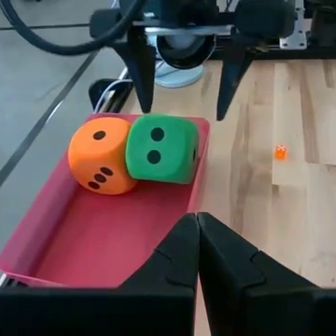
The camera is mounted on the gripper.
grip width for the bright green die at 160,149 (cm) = 8.9
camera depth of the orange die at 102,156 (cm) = 37.3
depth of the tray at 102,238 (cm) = 38.5
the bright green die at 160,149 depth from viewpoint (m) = 0.364
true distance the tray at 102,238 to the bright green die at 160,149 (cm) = 13.6
